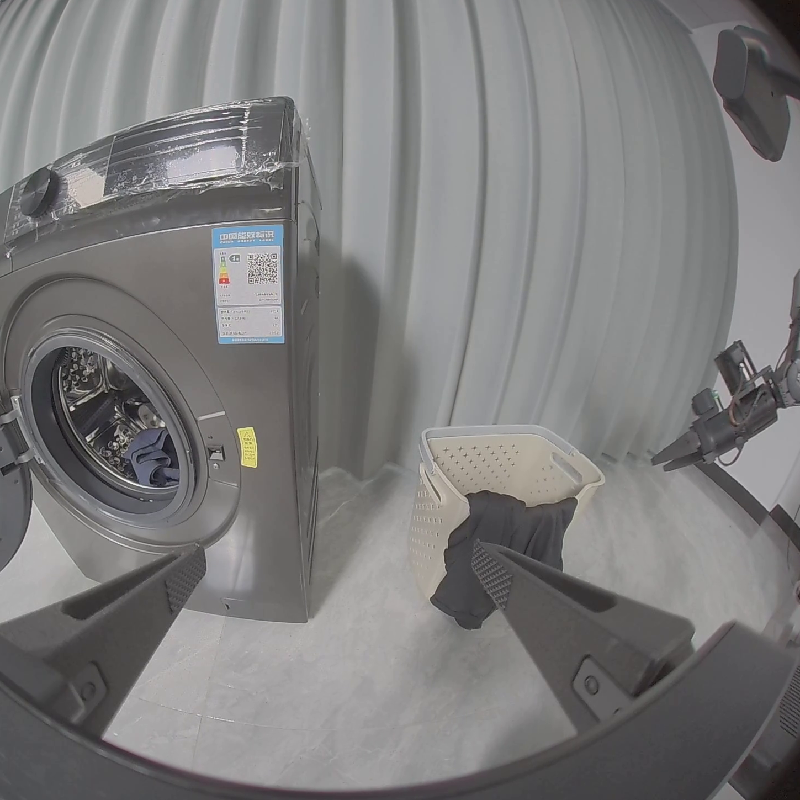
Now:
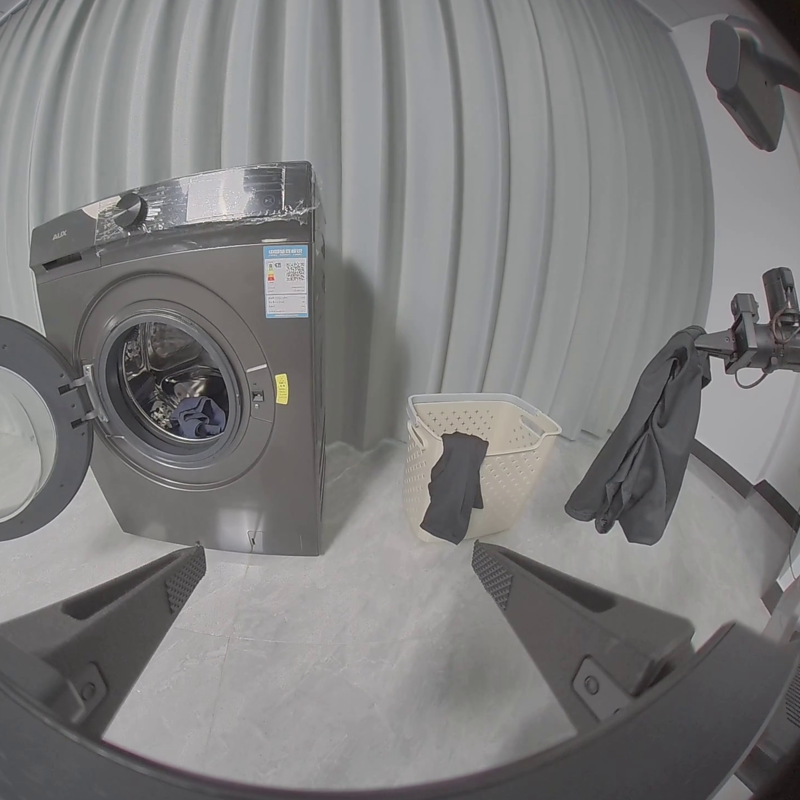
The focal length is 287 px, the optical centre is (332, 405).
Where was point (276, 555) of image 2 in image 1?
[256, 620]
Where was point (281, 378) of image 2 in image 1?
[246, 433]
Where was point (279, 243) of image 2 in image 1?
[237, 223]
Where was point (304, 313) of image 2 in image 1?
[276, 336]
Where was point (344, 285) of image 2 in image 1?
[343, 288]
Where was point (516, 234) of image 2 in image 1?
[545, 234]
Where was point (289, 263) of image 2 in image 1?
[252, 254]
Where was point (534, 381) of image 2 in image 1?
[556, 402]
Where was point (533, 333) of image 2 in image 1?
[559, 348]
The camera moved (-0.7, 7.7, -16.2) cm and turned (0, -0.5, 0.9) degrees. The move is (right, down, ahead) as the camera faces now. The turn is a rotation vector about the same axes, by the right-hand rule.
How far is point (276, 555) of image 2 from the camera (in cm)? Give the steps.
In image 1: (256, 620)
Lens distortion: too large to triangulate
Depth ≈ 69.4 cm
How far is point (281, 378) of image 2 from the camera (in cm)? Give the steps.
In image 1: (246, 433)
Lens distortion: small
With the camera's turn undone = (246, 433) rotated by (0, 0.5, -0.9) degrees = (249, 434)
Shift in y = 434 − 378 = 56 px
Pixels from centre = 434 − 405 = 29 px
Depth = (focal length × move down − pixels from centre × move ahead) ÷ shift = (287 × 7.7 − 29 × (-16.2)) ÷ 56 = (2209.9 − (-469.8)) ÷ 56 = 2679.7 ÷ 56 = 47.9 cm
